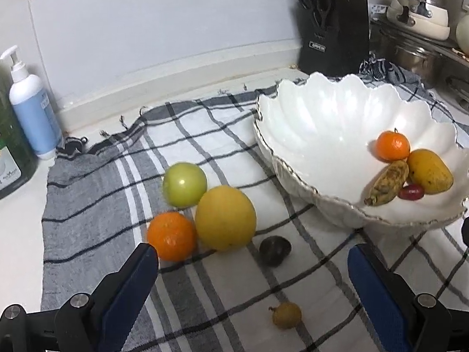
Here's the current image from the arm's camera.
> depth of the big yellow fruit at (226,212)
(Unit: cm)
22.0 cm
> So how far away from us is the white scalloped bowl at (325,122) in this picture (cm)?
37.9 cm
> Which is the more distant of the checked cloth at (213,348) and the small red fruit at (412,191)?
the small red fruit
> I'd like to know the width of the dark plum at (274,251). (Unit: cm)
3.0 cm
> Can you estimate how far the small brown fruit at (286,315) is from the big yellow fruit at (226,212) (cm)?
9.8 cm
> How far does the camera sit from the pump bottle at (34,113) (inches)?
11.1 in
